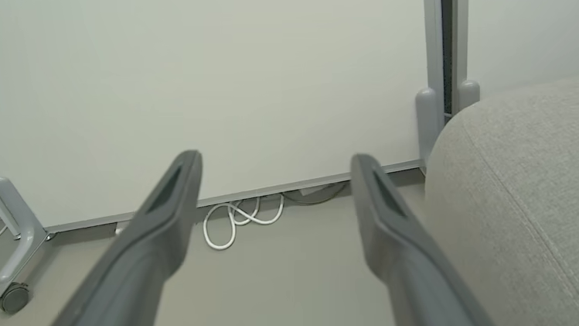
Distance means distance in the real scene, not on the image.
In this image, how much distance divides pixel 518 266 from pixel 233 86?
562mm

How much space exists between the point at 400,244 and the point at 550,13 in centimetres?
77.1

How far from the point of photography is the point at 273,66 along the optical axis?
701 mm

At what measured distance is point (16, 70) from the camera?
69.8cm

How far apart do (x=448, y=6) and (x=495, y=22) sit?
89mm

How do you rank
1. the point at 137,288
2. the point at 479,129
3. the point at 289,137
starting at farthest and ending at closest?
the point at 289,137
the point at 479,129
the point at 137,288

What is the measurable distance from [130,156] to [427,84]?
0.632 meters

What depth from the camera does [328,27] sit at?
663 millimetres

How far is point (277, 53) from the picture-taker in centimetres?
68.7

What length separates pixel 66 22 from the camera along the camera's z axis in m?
0.651

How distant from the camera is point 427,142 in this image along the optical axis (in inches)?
31.14

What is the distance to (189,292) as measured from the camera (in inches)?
29.72

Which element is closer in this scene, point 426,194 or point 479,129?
point 479,129

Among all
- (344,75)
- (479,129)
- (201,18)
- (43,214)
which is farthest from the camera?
(43,214)

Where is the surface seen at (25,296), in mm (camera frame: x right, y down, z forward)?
(-585, 296, 818)

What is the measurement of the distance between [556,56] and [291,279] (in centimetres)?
65.0

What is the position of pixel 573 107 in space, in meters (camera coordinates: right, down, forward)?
(0.282, -0.055, 0.372)

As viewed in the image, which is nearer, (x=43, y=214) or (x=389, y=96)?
(x=389, y=96)

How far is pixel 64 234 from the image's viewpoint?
3.330 feet

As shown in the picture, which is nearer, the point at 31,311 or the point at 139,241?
the point at 139,241

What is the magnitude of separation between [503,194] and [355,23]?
432 mm

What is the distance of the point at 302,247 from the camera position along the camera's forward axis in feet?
2.590

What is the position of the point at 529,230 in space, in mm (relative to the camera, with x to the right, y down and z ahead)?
(184, 52, 294)
